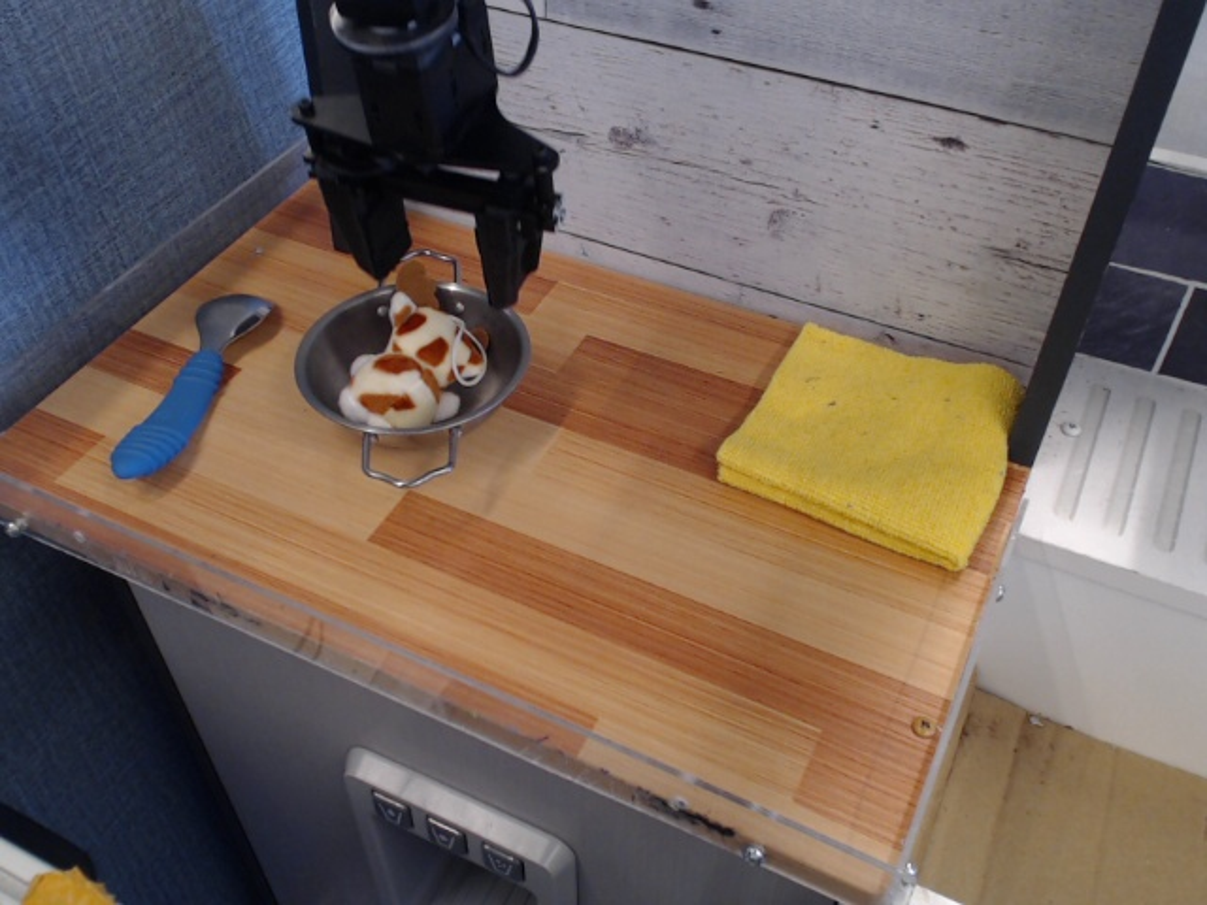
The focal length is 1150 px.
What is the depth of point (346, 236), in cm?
43.2
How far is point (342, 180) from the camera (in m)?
0.41
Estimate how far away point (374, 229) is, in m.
0.43
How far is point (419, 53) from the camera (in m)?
0.35
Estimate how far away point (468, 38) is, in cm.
38.2
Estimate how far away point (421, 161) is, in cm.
38.9
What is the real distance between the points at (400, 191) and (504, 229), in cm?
4.8
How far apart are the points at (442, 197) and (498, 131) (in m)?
0.03
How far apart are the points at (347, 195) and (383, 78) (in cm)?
5.6
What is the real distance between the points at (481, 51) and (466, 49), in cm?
1.1
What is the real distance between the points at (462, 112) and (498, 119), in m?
0.01
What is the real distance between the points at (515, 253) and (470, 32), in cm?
7.4
